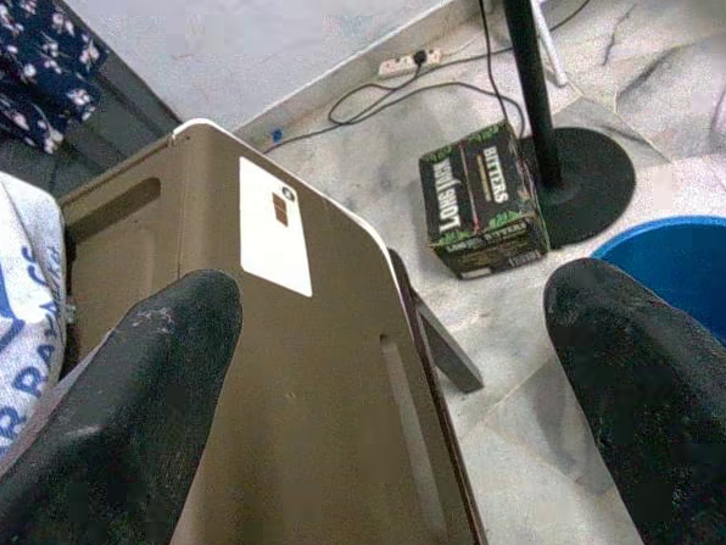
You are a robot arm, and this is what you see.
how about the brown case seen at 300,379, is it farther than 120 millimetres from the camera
yes
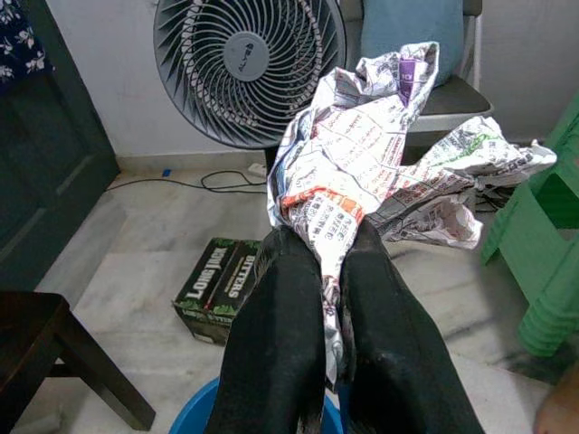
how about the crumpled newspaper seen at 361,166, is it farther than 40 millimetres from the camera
yes
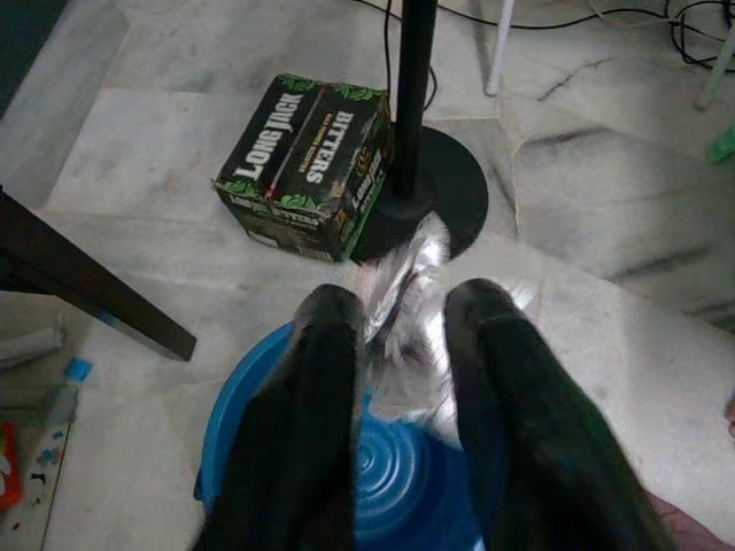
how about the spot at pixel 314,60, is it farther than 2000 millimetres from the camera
no
